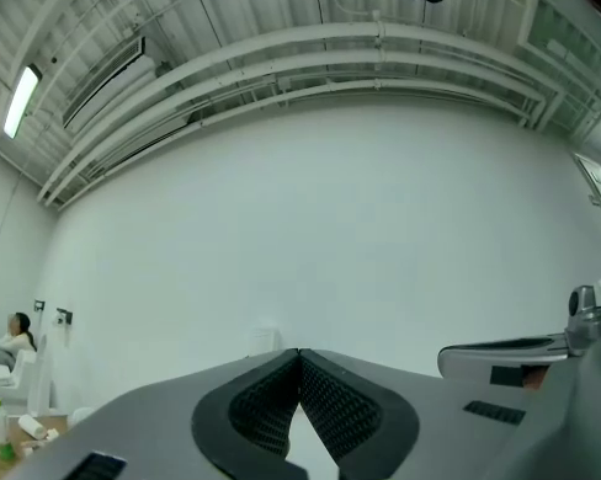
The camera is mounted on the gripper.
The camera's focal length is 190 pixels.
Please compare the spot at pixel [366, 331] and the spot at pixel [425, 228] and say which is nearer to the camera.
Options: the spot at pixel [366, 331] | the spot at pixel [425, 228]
the spot at pixel [366, 331]
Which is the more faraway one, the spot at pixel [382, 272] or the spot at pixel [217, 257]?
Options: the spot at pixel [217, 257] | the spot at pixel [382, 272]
the spot at pixel [217, 257]
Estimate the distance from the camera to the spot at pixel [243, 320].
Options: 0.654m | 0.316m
0.654m
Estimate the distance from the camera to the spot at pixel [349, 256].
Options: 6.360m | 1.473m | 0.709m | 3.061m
0.709m
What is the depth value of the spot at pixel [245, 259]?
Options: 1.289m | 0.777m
0.777m
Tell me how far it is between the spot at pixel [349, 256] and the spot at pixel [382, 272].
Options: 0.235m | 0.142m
0.142m
